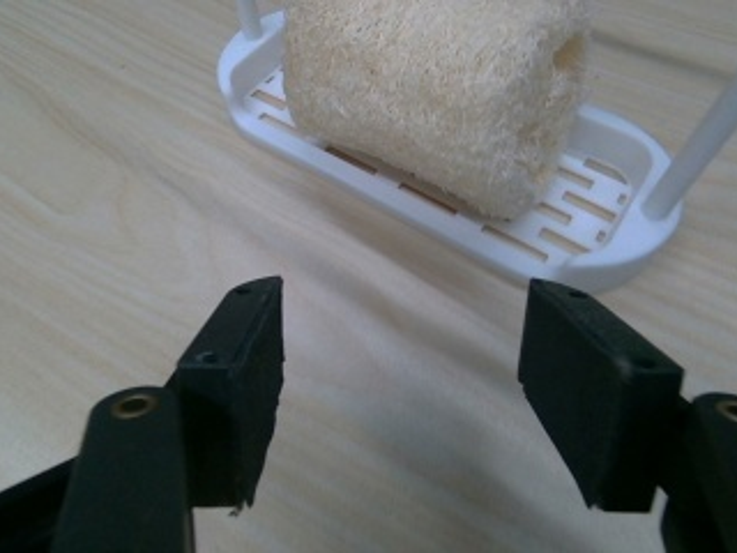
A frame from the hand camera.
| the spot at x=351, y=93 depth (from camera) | 13.7 cm |
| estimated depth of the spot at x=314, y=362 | 14.2 cm |
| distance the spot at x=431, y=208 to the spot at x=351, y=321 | 4.6 cm |
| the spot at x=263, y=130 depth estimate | 18.2 cm |
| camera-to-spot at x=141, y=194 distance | 17.5 cm |
